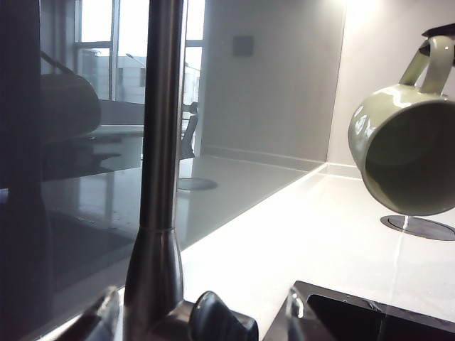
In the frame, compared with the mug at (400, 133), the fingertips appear lower.
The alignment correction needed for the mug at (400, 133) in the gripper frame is 163 millimetres to the right and 36 millimetres down.
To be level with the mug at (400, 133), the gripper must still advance 219 millimetres.
